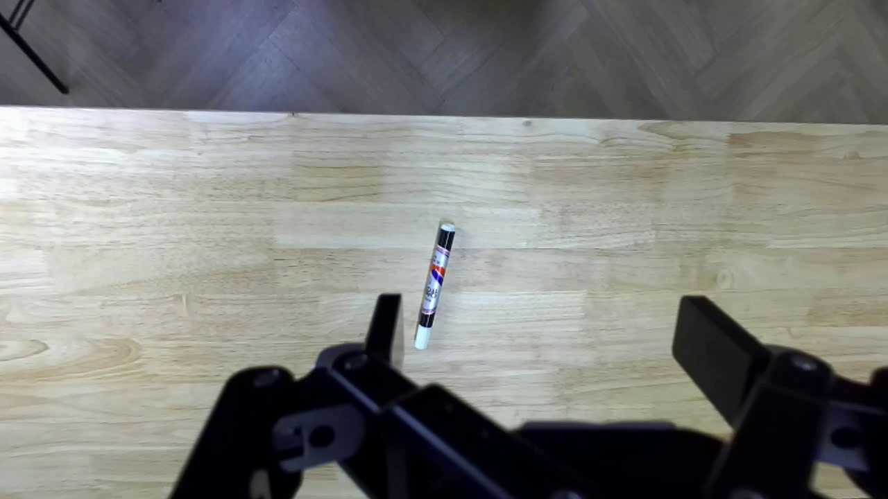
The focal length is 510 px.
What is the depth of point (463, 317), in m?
0.579
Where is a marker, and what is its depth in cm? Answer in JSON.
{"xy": [445, 231], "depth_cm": 53.3}
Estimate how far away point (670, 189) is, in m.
0.550
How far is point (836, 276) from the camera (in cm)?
60.2
